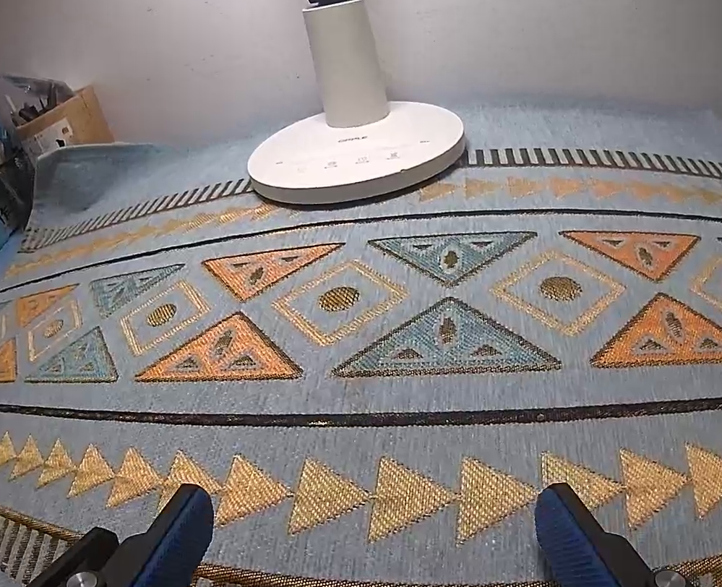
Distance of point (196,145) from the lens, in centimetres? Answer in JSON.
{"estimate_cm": 41.0}
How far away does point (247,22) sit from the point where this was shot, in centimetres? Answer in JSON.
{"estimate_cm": 33.3}
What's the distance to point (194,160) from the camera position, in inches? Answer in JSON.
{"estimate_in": 15.3}
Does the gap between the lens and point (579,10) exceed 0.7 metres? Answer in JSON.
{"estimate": false}
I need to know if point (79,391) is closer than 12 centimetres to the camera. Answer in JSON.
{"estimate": false}
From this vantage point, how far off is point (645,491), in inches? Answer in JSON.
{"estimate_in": 4.2}
